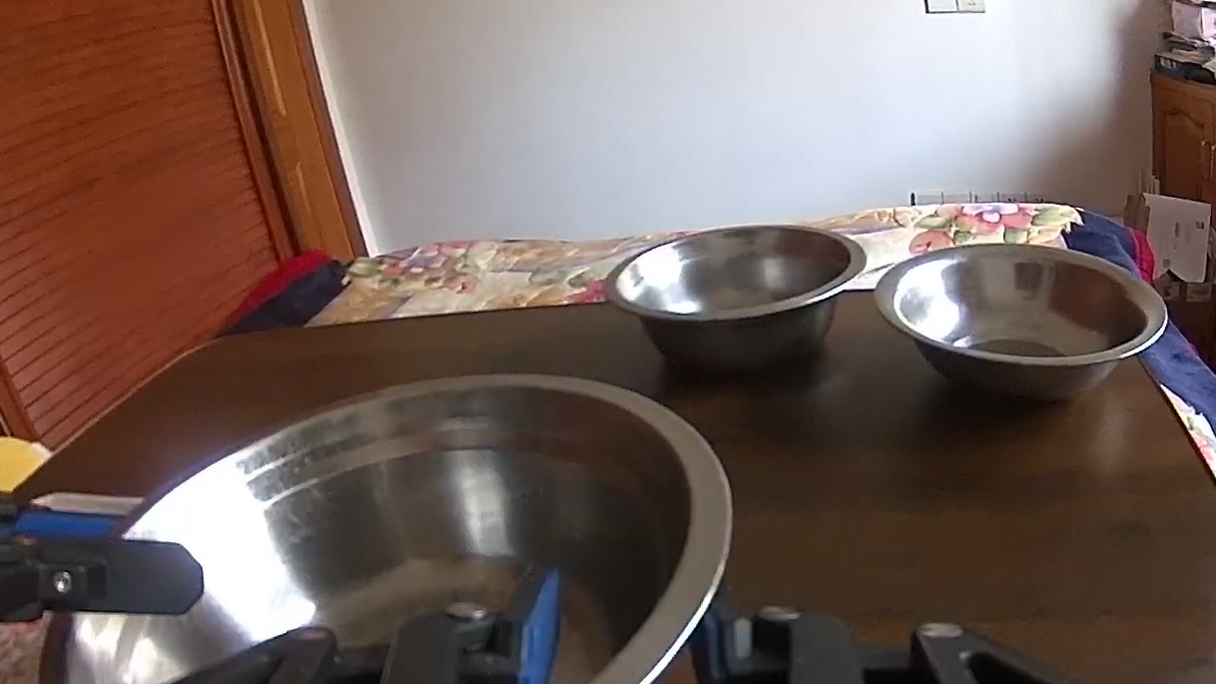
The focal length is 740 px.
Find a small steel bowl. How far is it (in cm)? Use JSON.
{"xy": [761, 313], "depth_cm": 30.0}
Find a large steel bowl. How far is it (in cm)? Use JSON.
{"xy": [406, 502], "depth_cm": 19.8}
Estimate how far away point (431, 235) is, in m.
2.343
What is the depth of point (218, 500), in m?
0.177
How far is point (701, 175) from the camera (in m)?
2.025
